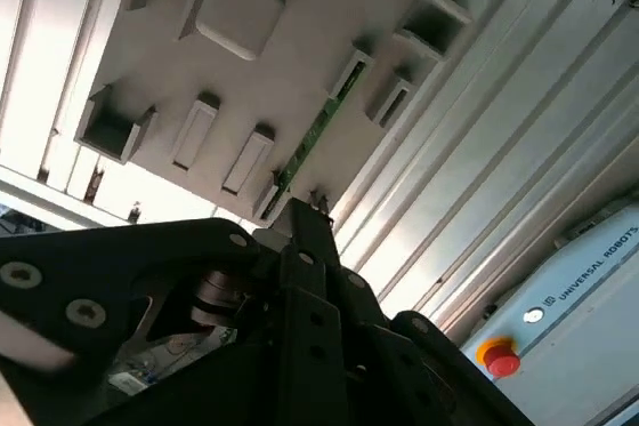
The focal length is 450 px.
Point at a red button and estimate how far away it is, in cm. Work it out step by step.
Location: (500, 359)
Edges: (494, 345), (508, 375)
Size in pixels = sqrt((508 - 494)**2 + (375 - 345)**2) = 33 px
Real size ~ 2.9 cm
Distance = focal length * real size / size in pixels = 450 * 2.9 / 33 = 39.5 cm
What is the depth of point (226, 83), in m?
0.324
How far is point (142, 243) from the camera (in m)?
0.099
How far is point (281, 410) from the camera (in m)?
0.071
